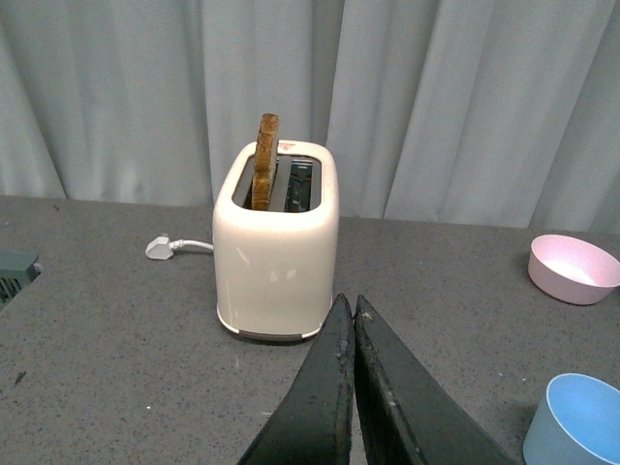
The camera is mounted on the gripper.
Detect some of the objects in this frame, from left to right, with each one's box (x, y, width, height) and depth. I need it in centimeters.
- gray curtain: [0, 0, 620, 232], 58.7 cm
- white power plug: [145, 234, 68, 26], 55.6 cm
- cream toaster: [212, 140, 127, 201], 38.0 cm
- brown bread slice: [252, 113, 27, 97], 36.0 cm
- blue cup: [523, 373, 97, 92], 34.7 cm
- pink bowl: [528, 234, 92, 71], 59.2 cm

